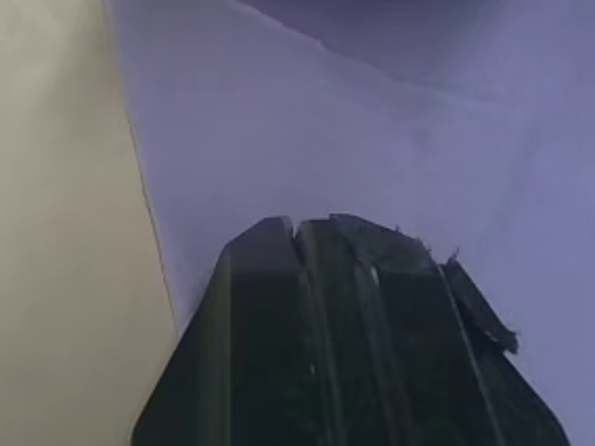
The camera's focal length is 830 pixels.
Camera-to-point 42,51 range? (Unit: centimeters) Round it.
Roughly 12 cm
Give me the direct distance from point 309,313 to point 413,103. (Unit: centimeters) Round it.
Roughly 5 cm
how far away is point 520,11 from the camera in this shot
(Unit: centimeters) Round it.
Roughly 11 cm
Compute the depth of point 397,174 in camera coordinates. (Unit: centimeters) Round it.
Roughly 10 cm
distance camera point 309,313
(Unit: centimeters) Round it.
Roughly 7 cm
